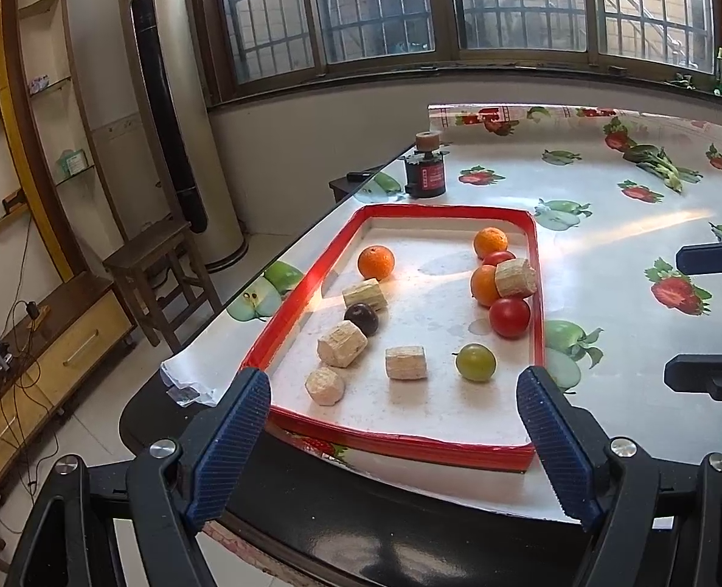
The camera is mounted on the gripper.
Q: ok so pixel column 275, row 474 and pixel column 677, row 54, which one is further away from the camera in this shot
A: pixel column 677, row 54
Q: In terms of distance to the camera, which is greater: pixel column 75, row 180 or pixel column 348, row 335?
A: pixel column 75, row 180
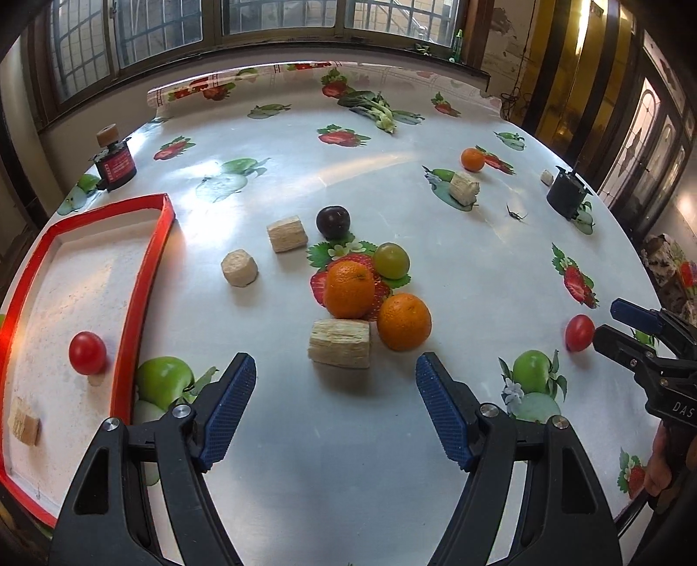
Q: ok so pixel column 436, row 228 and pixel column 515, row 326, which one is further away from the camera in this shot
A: pixel column 436, row 228
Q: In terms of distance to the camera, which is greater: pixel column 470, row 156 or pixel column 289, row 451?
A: pixel column 470, row 156
